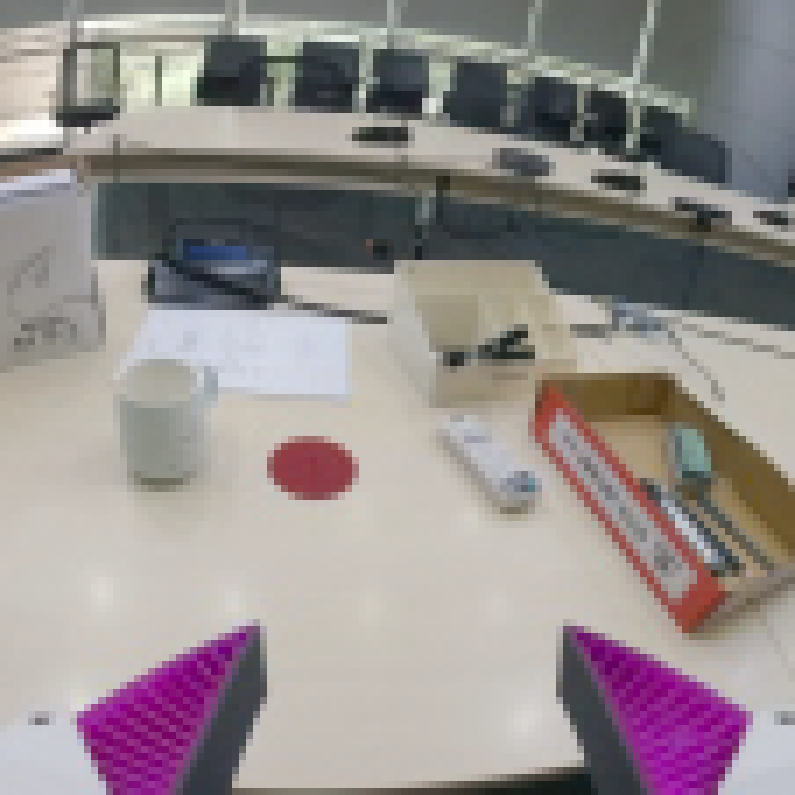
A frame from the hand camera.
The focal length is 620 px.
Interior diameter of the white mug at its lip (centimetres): 7.4
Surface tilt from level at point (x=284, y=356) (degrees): 0
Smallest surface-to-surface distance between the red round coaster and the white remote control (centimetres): 10.6
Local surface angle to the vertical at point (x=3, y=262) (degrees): 1
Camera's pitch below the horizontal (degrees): 34
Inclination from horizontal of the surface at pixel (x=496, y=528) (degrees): 0
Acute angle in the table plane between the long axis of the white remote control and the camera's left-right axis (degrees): 58
